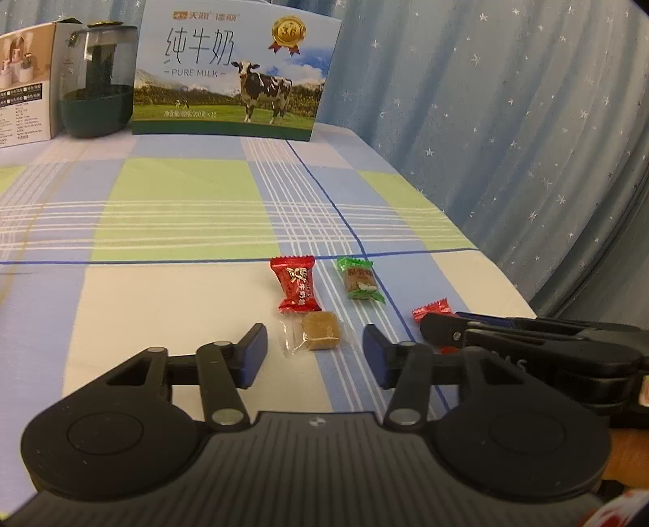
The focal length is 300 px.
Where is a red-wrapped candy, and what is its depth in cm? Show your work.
Position in the image: (294, 271)
Edge pixels: (291, 256), (298, 312)
Apparent size = sqrt((298 - 291)^2 + (312 - 256)^2) = 56 px
Actual size ≈ 3.7 cm
Depth = focal length * actual size / apparent size = 300 * 3.7 / 56 = 19.8 cm
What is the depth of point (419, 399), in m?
0.07
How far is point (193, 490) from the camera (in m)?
0.04
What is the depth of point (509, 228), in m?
0.83
